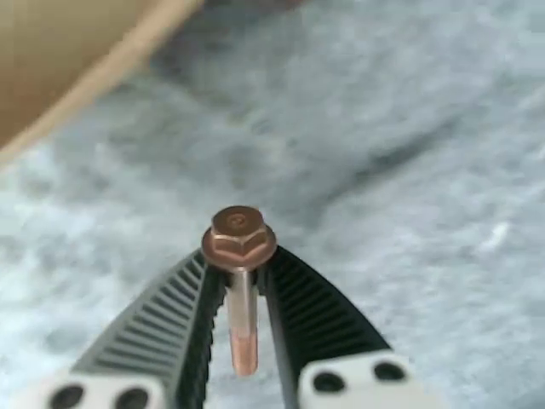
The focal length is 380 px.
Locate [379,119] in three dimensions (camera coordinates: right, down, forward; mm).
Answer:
(34, -26, 118)

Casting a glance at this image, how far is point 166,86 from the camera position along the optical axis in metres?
0.114

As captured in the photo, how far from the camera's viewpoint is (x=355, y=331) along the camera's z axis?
0.278 feet

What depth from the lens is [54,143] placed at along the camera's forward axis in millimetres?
125

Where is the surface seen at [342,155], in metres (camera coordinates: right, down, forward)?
(0.024, -0.016, 0.124)

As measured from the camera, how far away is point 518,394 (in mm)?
186

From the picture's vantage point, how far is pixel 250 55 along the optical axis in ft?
0.357

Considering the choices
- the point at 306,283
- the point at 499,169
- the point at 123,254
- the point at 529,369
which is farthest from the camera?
the point at 529,369

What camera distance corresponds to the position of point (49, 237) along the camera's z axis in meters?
0.144

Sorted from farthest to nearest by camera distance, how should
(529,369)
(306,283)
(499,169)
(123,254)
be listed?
(529,369), (123,254), (499,169), (306,283)

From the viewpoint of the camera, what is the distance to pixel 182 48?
0.357ft

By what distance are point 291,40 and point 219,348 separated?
0.424 feet

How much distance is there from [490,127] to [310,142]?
0.055 metres

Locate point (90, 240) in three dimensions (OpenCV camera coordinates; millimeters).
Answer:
(-67, 13, 144)

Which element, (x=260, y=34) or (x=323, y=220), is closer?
(x=260, y=34)

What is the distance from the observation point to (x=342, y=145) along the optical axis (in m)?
0.122

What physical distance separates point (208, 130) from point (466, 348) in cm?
14.5

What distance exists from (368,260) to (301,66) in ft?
0.248

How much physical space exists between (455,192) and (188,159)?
0.090 meters

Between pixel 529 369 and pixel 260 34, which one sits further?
pixel 529 369

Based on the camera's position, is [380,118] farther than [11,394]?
No

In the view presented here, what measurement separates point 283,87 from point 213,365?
128 mm

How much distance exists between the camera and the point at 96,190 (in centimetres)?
13.3
